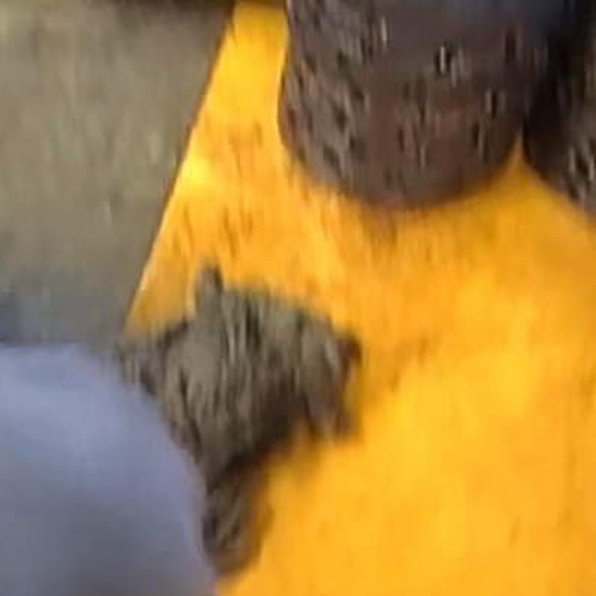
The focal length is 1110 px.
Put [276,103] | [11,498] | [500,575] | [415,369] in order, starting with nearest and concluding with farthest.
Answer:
[11,498]
[500,575]
[415,369]
[276,103]

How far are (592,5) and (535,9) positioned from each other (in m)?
0.055

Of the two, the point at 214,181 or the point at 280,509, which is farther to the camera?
the point at 214,181

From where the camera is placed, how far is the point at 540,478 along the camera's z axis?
780mm

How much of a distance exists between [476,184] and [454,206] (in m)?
0.027

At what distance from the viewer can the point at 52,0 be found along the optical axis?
986mm

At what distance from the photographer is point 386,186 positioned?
2.920 ft

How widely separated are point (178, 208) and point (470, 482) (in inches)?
13.25

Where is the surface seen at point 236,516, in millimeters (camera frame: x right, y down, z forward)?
(-41, 147, 739)

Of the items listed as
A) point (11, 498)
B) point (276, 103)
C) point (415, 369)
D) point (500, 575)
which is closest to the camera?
point (11, 498)

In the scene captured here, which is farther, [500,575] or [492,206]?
[492,206]

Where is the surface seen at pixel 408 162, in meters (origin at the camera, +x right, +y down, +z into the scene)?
(0.086, -0.104, 0.864)

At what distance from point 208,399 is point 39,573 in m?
0.506

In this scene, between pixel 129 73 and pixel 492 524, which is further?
pixel 129 73

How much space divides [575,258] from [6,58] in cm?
50.8

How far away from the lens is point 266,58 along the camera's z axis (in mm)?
944

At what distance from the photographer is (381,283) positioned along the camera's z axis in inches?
34.76

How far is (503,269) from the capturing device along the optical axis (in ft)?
2.884

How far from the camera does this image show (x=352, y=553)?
74.9cm

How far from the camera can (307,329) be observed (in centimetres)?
77.2

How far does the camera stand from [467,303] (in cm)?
86.3

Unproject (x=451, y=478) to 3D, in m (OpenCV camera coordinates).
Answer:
(0.109, 0.128, 0.781)

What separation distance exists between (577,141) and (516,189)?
69mm
